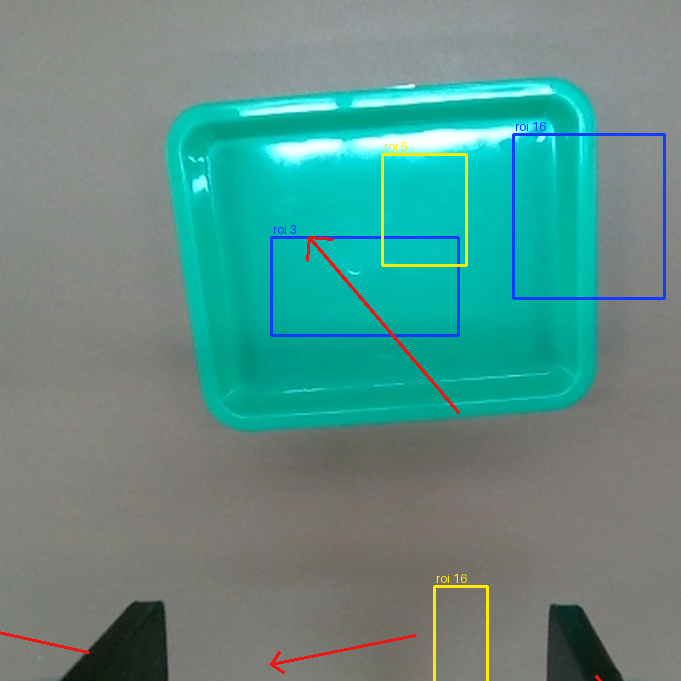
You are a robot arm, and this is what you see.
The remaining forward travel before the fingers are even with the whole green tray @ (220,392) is 388 mm.
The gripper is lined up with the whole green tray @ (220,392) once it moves 143 mm to the left and 12 mm up.
